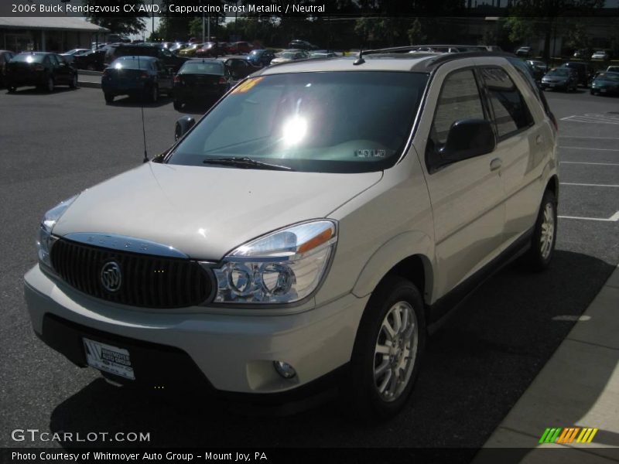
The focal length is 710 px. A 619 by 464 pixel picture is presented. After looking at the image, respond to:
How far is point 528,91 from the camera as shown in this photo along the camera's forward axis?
5773mm

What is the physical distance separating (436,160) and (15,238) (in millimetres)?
4778

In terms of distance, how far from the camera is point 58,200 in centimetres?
893

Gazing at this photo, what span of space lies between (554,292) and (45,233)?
391cm

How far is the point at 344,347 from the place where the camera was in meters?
3.14

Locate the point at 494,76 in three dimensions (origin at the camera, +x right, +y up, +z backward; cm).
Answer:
(136, 114, -518)

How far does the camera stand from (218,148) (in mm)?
4414

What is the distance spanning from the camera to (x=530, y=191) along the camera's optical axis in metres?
5.41

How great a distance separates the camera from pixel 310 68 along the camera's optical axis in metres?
4.72

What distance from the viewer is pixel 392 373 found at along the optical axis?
359cm

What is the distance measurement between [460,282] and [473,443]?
1152 mm

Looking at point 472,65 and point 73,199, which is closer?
point 73,199

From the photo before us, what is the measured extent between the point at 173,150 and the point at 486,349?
2.39 meters

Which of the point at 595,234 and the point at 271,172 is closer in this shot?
the point at 271,172

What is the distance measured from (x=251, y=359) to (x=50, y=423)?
4.42 feet

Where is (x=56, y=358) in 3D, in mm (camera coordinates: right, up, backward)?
(-1545, -773, -4324)

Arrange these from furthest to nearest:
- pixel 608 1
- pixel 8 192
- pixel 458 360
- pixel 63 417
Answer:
pixel 608 1 → pixel 8 192 → pixel 458 360 → pixel 63 417

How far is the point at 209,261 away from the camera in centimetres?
301

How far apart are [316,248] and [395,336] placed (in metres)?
0.80

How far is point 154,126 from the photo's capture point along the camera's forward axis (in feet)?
62.0

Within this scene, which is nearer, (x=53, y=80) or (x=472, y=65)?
(x=472, y=65)

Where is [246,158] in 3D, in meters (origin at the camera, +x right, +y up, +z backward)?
(-0.37, 0.43, -4.10)

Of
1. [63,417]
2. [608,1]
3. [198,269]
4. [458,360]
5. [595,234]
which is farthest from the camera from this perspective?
[608,1]
